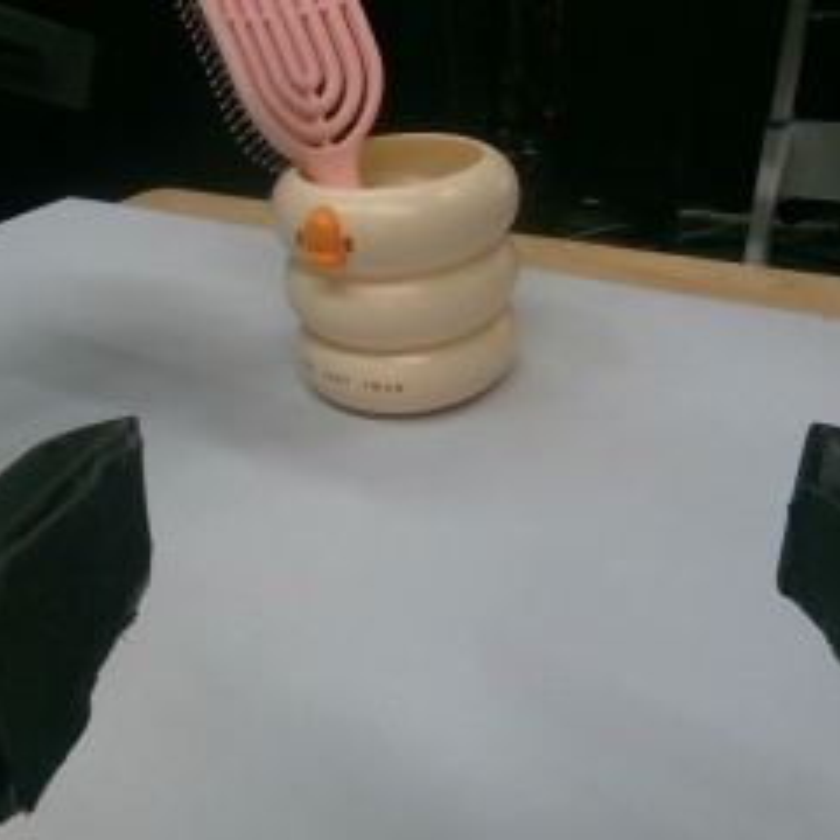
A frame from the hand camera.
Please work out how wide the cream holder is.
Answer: 9.5 cm
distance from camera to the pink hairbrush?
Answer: 29.2 cm
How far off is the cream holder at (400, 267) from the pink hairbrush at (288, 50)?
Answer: 9.5 cm
